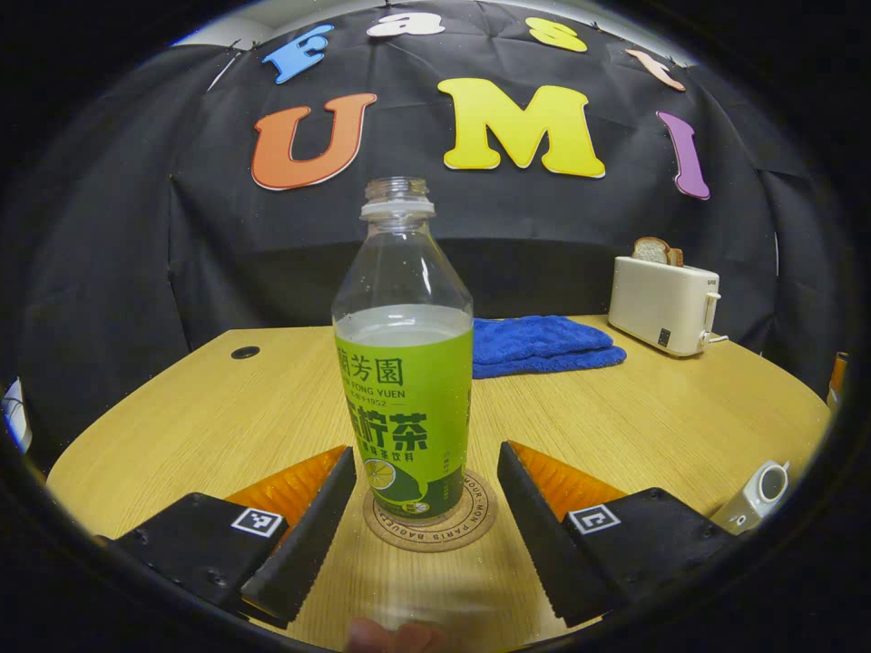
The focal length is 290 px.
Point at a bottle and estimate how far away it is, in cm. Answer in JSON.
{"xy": [402, 307], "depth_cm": 9.6}
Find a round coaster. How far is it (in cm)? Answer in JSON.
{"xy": [443, 533], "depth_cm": 12.3}
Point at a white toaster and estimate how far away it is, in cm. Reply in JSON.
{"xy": [664, 296], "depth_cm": 32.8}
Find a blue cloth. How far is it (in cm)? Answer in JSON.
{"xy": [539, 343], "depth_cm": 35.8}
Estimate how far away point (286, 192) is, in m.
0.463
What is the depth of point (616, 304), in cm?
44.6
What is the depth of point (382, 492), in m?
0.124
